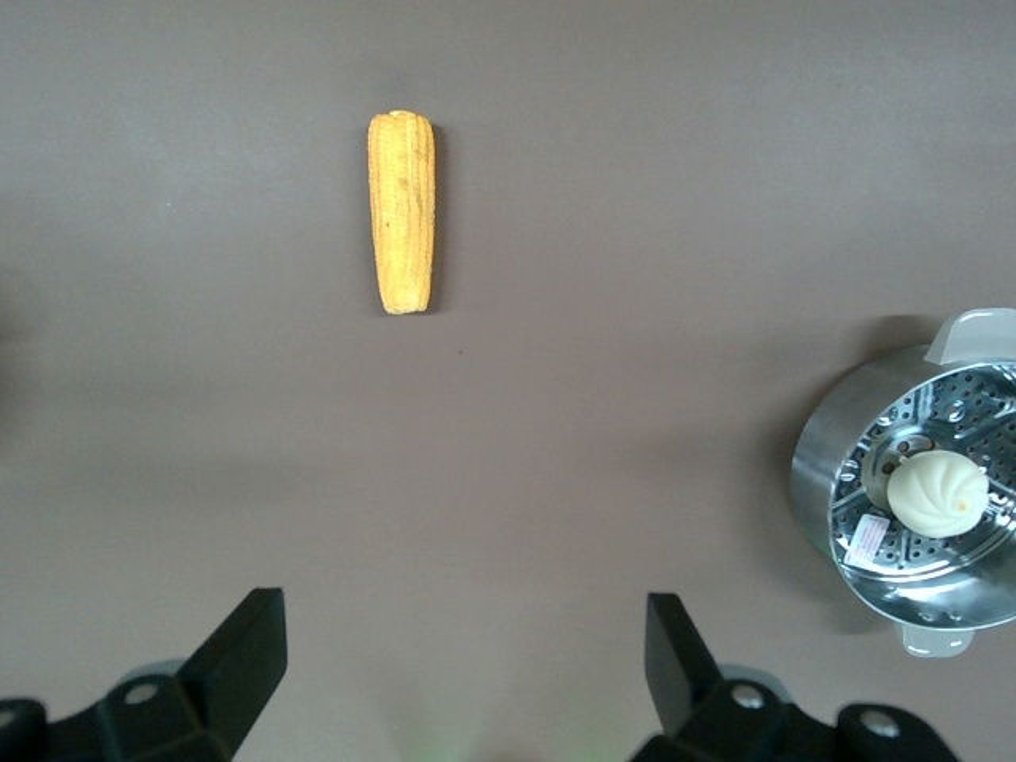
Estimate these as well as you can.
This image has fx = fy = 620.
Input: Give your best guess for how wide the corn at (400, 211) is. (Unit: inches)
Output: 2.0
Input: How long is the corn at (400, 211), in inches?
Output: 6.1
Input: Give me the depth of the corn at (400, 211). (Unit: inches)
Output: 18.7
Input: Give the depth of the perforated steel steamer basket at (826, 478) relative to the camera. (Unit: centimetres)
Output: 50.5
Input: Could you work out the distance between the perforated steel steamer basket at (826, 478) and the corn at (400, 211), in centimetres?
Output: 40.7
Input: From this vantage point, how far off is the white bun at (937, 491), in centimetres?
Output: 53.1
